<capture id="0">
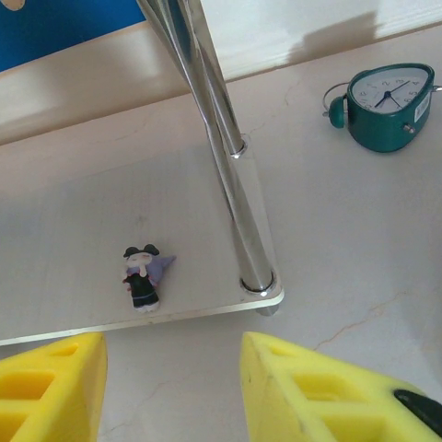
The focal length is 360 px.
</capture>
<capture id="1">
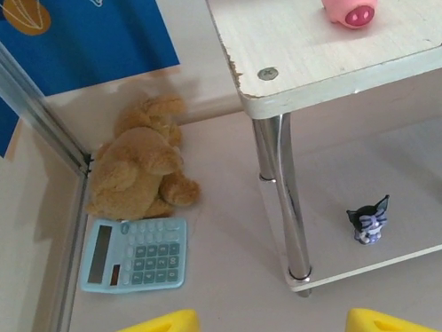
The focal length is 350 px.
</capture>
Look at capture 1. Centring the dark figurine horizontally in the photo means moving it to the left.
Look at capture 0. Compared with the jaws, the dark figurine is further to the left in the image.
